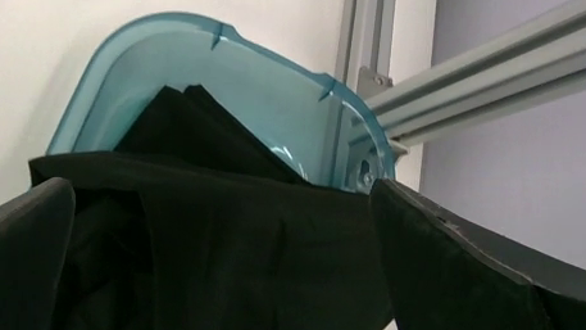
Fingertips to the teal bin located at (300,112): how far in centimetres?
28.4 cm
